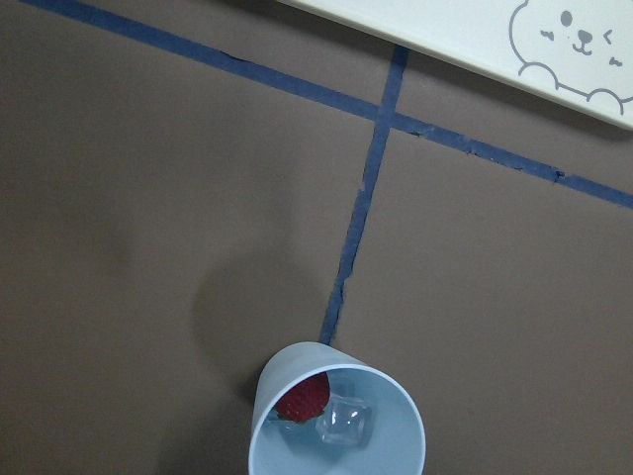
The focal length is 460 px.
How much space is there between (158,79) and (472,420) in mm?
283

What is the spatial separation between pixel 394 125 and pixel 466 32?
0.076 metres

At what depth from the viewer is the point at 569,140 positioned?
30.7 cm

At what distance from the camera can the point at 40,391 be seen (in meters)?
0.246

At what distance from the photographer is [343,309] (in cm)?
27.9

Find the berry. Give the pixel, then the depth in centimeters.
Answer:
[302, 397], 24.8 centimeters

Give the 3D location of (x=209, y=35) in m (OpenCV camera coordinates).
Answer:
(-0.060, -0.115, 0.257)

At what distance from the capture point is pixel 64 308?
247 mm

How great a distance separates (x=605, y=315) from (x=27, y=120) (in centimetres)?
37.9

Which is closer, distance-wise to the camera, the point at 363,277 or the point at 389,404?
the point at 389,404

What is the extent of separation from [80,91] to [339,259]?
170 millimetres

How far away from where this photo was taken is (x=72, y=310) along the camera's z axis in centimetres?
24.8

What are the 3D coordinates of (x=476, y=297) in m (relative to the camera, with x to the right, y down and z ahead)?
(0.103, 0.037, 0.297)

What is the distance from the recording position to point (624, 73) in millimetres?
313

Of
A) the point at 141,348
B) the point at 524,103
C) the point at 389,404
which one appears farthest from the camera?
the point at 524,103

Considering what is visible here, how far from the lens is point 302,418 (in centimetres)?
24.8

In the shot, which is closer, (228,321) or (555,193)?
(228,321)

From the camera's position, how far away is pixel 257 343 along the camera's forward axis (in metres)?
0.269
